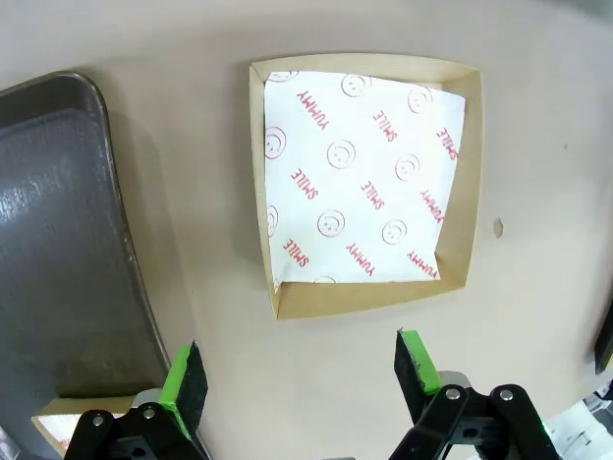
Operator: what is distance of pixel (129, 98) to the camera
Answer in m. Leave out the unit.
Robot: 0.175
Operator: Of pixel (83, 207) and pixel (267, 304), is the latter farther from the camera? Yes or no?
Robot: yes
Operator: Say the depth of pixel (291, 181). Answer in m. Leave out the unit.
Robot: 0.206
